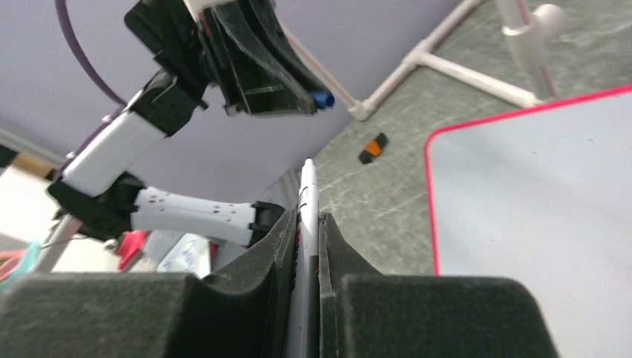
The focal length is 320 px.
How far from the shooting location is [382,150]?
27.10 inches

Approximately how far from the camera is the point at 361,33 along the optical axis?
0.747 meters

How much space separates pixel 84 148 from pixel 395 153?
52.0 cm

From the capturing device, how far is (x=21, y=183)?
109.81 inches

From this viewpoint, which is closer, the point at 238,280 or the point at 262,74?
the point at 238,280

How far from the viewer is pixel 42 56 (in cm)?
60.9

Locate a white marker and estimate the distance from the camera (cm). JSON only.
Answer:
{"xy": [306, 201], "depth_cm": 15.0}

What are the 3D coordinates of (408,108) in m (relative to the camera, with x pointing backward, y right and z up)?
(-0.704, 0.188, 0.150)

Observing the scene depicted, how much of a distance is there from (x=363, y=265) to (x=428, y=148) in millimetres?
319

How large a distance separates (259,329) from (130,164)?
46.3cm

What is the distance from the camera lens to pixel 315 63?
2.236 feet

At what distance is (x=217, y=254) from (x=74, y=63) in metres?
0.555

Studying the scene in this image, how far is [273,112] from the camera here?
292 mm

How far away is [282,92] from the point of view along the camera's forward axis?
0.912ft

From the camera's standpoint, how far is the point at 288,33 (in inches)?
25.67

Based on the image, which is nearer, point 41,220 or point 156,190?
point 156,190

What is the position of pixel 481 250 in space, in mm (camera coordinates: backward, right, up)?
(-332, 165, -76)
